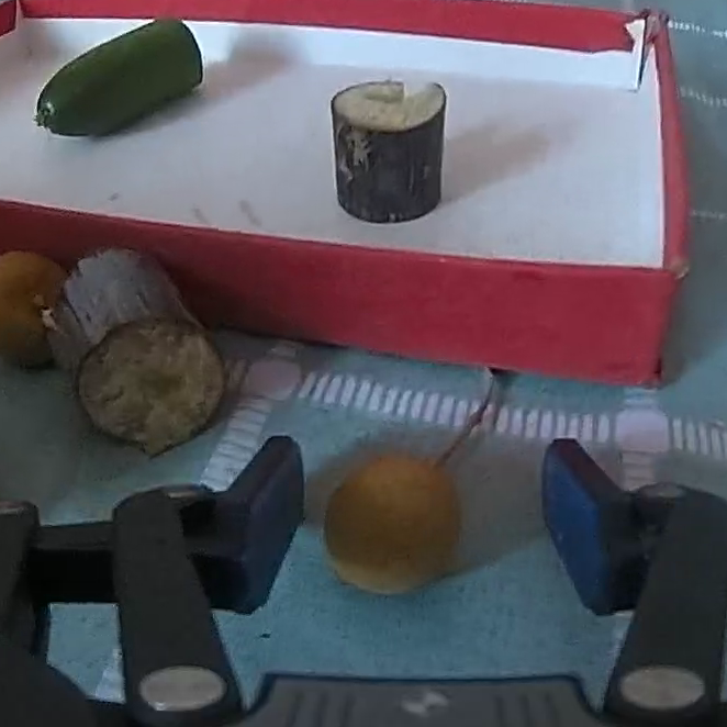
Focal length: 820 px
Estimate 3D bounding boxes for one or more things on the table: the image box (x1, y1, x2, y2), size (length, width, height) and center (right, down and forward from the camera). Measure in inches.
yellow fruit: [324, 455, 461, 594], [0.9, 0.7, 0.9], [0.2, 1.3, 6.0] in

